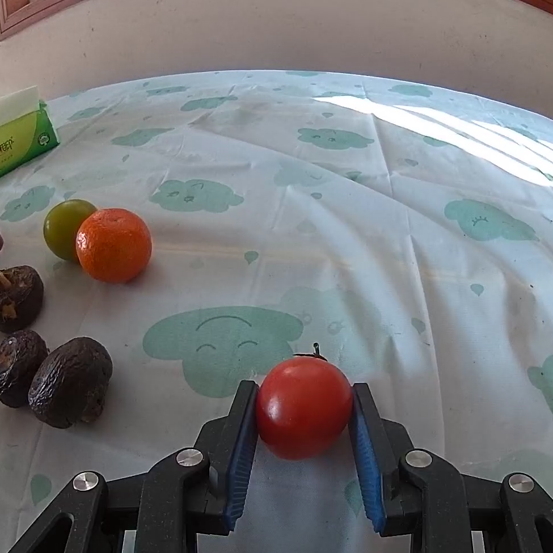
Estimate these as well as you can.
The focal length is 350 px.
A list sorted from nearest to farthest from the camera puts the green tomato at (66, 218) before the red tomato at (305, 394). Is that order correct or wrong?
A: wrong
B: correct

A

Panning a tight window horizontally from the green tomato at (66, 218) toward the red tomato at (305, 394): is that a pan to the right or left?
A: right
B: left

A

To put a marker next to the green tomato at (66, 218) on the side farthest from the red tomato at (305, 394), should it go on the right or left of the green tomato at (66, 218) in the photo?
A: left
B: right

A

